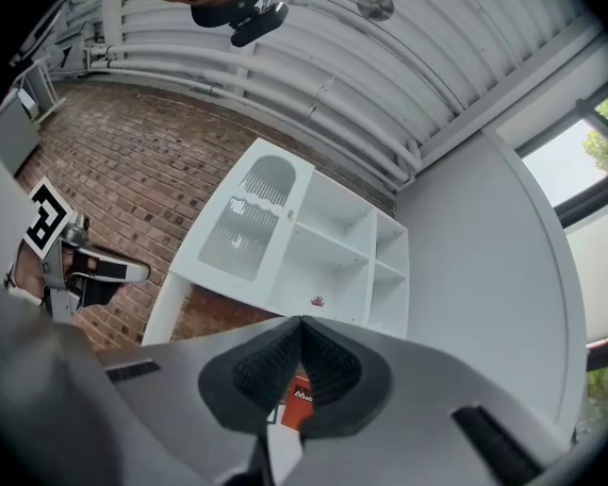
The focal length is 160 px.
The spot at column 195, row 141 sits 86 centimeters from the camera.
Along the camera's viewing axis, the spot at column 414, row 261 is 110 centimeters out.
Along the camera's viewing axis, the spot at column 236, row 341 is 7 centimeters out.
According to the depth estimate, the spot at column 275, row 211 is 57 centimeters from the camera.
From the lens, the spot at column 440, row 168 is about 112 centimeters away.
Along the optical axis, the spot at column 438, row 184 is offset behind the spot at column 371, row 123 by 15 centimeters.
